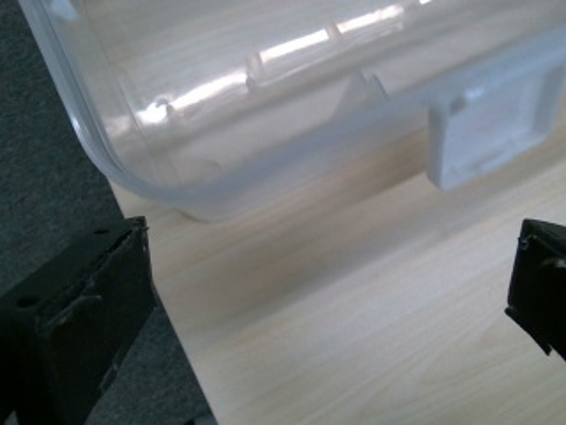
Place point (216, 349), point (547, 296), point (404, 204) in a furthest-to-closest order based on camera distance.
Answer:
point (404, 204)
point (216, 349)
point (547, 296)

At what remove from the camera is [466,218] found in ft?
0.778

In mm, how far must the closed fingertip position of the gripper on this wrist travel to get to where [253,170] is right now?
126

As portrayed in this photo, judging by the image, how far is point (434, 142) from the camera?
24.0cm

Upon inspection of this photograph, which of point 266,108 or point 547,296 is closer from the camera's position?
point 547,296

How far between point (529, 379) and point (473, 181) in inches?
4.92

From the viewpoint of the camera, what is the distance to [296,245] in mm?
226

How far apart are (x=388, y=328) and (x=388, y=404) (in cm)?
4.2

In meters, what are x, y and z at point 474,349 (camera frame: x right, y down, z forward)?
(0.115, 0.082, 0.225)

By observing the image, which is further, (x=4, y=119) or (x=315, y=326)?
(x=4, y=119)

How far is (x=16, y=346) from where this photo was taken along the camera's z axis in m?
0.059

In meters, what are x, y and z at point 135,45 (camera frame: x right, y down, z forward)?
(-0.090, -0.103, 0.237)

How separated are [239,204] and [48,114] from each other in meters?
0.775

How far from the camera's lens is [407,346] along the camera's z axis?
0.223 metres

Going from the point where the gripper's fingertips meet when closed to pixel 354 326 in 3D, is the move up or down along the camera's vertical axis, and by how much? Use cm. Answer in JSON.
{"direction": "down", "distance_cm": 5.9}

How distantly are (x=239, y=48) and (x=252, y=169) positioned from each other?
78 mm

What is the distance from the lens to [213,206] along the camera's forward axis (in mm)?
226

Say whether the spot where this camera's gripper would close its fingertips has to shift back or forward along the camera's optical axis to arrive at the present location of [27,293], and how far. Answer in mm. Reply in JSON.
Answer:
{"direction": "back", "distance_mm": 50}

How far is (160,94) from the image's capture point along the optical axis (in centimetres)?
23.4

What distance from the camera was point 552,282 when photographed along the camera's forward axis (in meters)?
0.076

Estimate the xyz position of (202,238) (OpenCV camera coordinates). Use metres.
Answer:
(-0.046, 0.015, 0.223)

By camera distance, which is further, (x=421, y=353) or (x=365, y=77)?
(x=365, y=77)

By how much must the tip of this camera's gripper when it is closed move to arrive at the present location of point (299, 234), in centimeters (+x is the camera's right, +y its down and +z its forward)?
(-0.3, 0.5, 11.4)

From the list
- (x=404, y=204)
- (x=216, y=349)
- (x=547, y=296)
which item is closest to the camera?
(x=547, y=296)

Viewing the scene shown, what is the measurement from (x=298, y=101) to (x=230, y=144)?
0.050 metres

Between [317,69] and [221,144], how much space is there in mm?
78

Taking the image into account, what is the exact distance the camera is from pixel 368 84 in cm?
24.6
